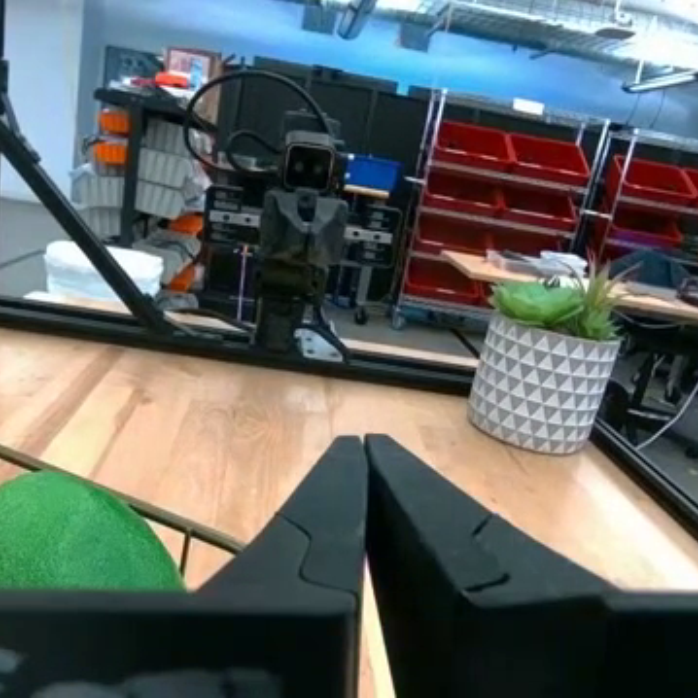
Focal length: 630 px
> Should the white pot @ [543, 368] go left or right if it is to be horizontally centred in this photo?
left
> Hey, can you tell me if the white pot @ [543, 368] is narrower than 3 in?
no
